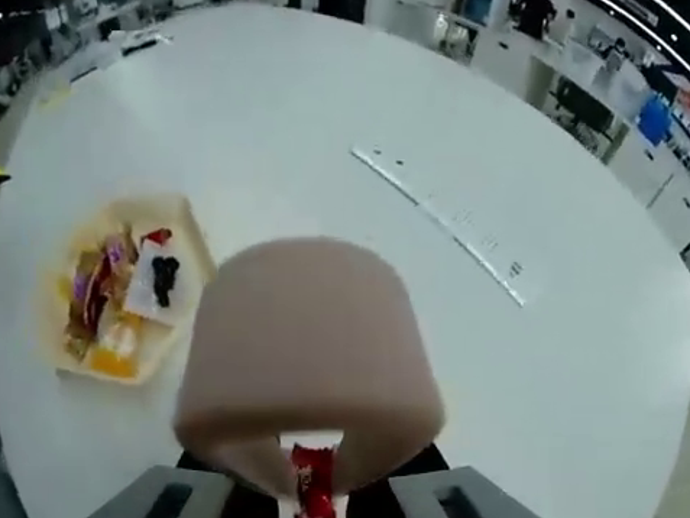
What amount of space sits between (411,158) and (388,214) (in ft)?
0.402

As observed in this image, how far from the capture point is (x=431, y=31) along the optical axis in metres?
2.259

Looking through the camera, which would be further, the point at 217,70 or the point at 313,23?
the point at 313,23

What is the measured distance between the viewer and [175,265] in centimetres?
25.5

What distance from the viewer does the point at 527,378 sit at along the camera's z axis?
249mm

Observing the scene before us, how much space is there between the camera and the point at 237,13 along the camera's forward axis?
1.034 m

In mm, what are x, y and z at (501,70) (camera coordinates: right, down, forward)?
(1112, -1293, 1627)

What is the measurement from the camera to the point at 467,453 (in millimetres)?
207

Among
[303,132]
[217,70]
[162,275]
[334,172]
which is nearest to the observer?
[162,275]

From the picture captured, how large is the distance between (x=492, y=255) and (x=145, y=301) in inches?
14.29

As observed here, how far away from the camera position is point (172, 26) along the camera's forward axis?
0.952 m

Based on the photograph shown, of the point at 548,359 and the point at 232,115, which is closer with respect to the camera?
the point at 548,359

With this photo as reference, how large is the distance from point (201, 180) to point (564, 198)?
0.566 m

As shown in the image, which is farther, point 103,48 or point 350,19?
point 350,19

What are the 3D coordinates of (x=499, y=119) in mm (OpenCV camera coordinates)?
(338, -297, 551)

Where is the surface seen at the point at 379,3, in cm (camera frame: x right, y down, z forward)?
(36.9, -221.7, 197.7)

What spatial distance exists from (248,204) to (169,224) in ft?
0.301

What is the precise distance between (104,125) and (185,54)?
40.4 cm

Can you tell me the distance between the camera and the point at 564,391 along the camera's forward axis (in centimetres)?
24.2

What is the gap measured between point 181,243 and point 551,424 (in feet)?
1.385

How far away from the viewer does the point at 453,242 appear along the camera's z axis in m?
0.334

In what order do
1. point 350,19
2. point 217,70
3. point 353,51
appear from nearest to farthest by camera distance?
1. point 217,70
2. point 353,51
3. point 350,19

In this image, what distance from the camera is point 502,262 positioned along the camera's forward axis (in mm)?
325
